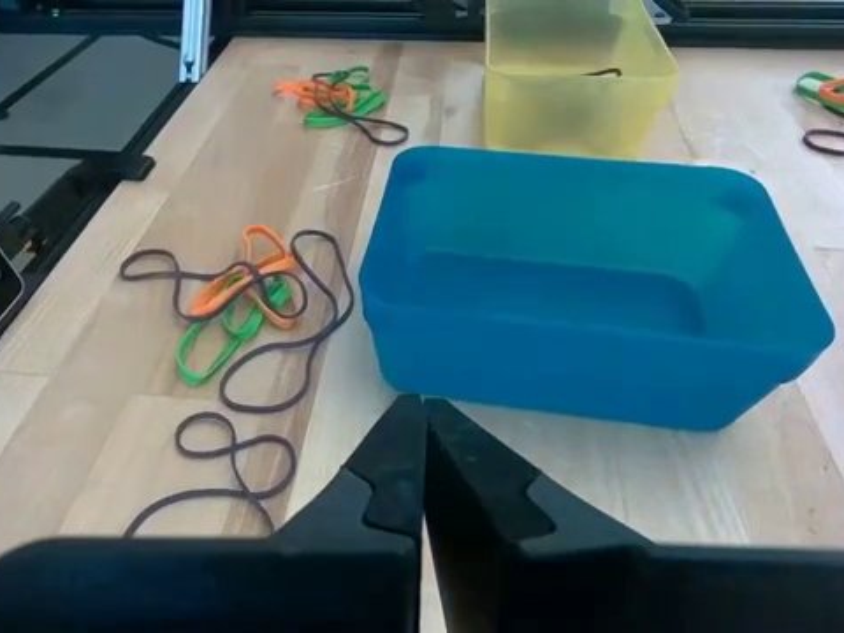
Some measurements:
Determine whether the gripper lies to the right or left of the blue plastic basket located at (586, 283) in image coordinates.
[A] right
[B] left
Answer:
[B]
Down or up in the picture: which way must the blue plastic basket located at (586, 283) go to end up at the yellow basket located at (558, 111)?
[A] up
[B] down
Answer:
[A]
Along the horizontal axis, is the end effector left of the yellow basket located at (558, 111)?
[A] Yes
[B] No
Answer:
[A]
